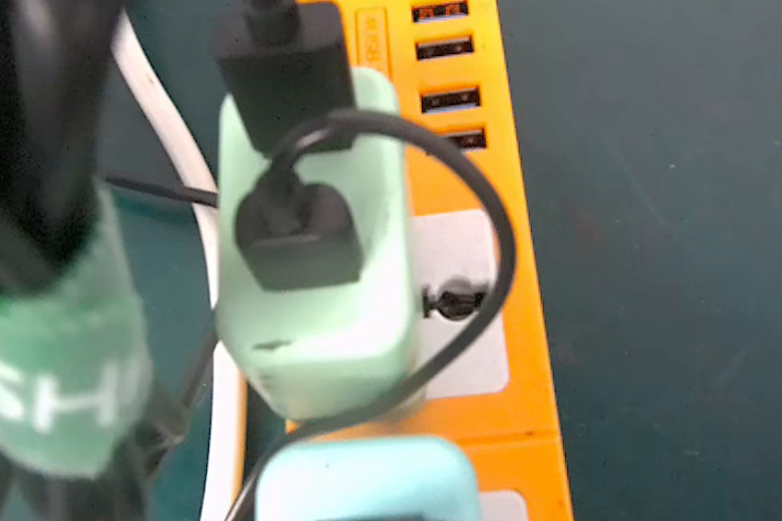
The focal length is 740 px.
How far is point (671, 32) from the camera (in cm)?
20.1
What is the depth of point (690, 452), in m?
0.162
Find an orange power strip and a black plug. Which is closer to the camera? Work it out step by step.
Orange power strip: at (420, 4), depth: about 15.6 cm
Black plug: at (294, 229), depth: about 9.6 cm
Compare the depths: 9.6 < 15.6
Closer: black plug
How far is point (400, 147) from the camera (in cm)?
10.6
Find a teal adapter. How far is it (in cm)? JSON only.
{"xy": [324, 344], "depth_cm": 10.1}
